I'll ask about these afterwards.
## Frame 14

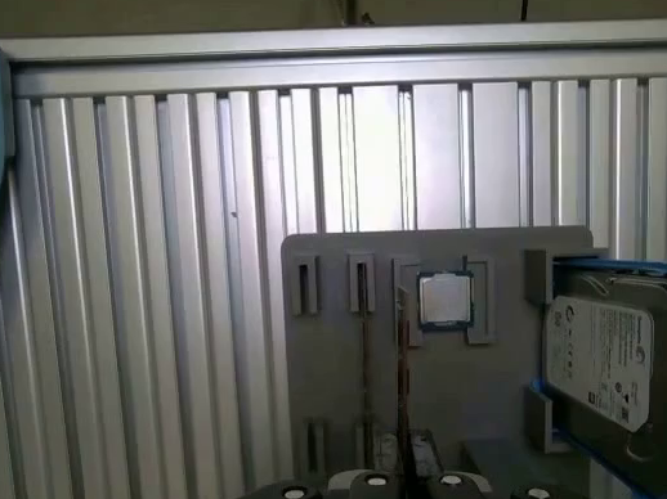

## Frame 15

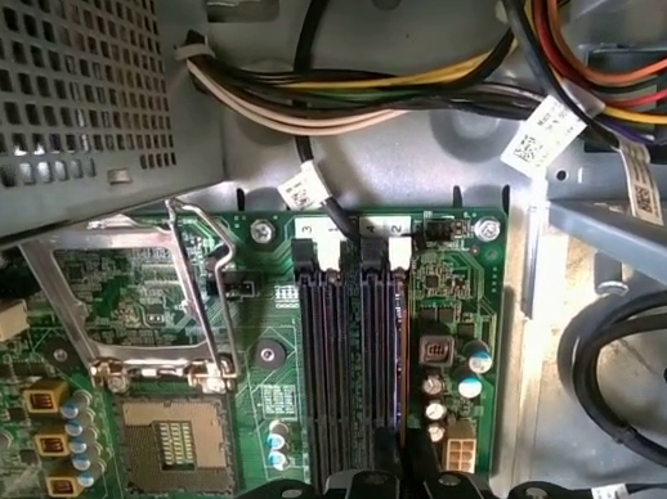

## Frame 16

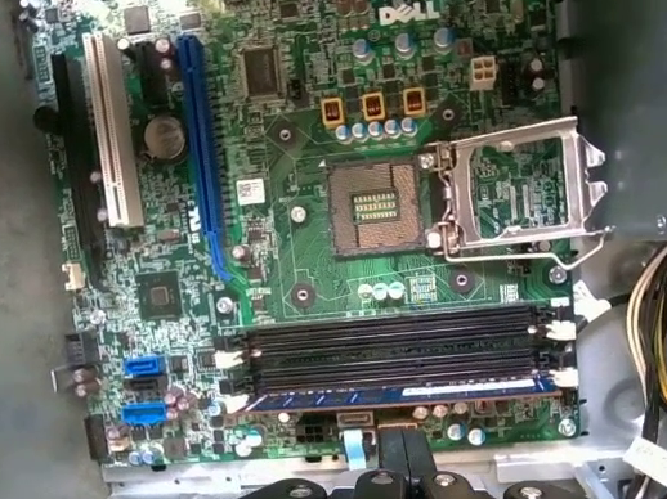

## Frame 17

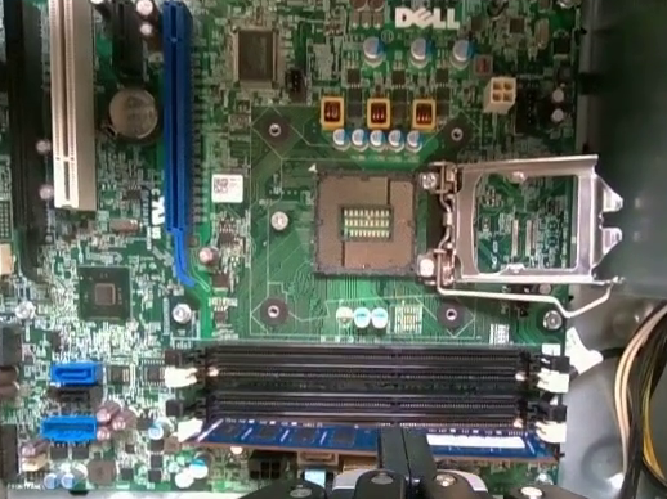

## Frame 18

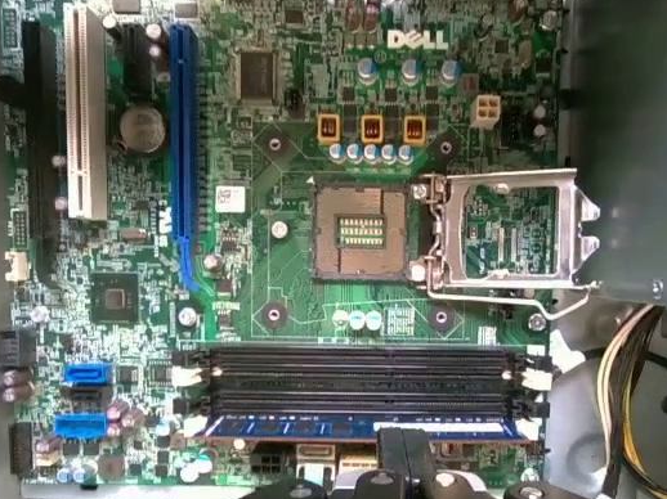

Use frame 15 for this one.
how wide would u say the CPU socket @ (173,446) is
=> 40 mm.
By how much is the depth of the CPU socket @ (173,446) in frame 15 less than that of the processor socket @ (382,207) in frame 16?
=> 44 mm.
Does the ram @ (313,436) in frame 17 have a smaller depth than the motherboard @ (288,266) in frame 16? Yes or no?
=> Yes.
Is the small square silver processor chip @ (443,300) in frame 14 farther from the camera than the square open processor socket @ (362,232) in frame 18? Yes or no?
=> Yes.
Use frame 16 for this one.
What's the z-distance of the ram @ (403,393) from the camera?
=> 219 mm.
